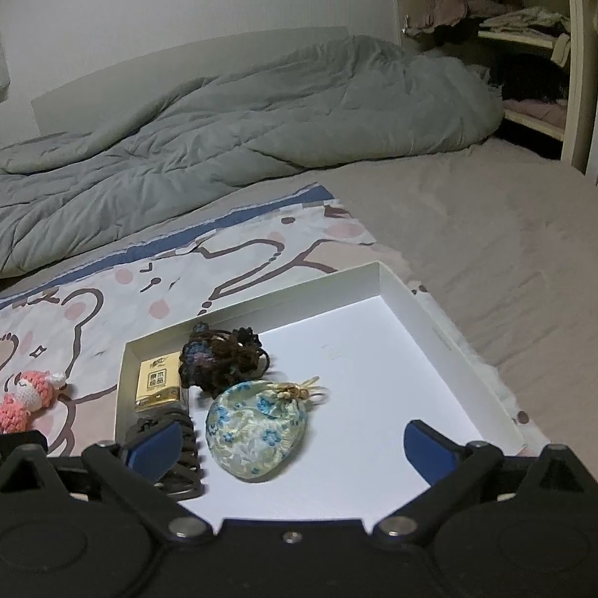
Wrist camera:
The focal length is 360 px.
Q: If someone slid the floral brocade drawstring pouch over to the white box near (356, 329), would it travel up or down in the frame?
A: up
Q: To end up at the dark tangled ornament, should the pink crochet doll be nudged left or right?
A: right
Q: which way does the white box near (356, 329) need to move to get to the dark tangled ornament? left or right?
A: left
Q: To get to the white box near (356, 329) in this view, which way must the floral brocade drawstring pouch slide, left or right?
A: right
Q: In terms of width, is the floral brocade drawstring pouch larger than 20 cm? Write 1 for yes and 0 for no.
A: 0
